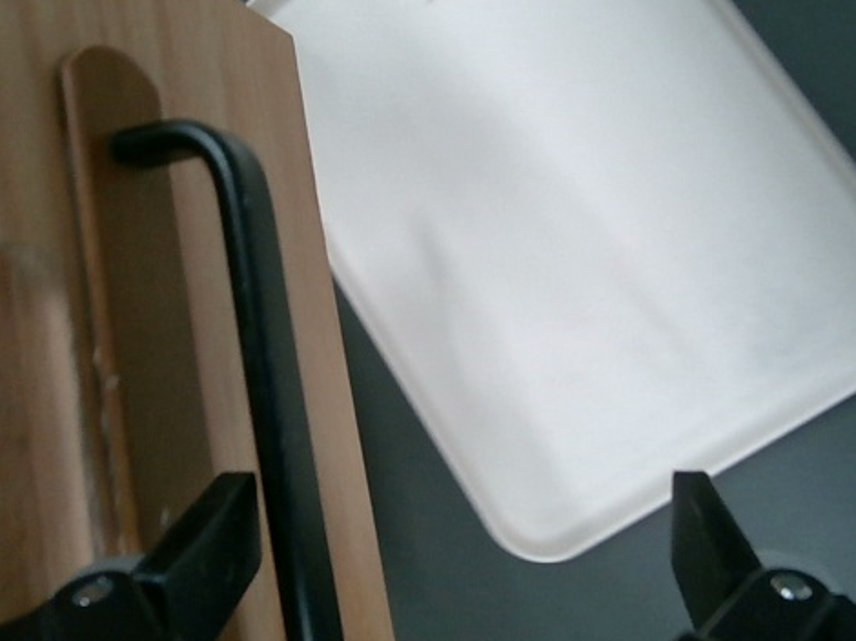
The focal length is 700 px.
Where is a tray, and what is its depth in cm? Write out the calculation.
Pixel: (616, 264)
Edges: (347, 293), (760, 44)
Size in pixels = sqrt((760 - 347)**2 + (293 - 44)**2) = 482 px
Actual size ~ 27.7 cm
Distance = focal length * actual size / size in pixels = 700 * 27.7 / 482 = 40.2 cm
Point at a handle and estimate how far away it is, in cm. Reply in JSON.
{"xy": [163, 142], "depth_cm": 16.8}
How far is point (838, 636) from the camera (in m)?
0.090
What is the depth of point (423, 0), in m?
0.419
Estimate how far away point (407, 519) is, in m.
0.423
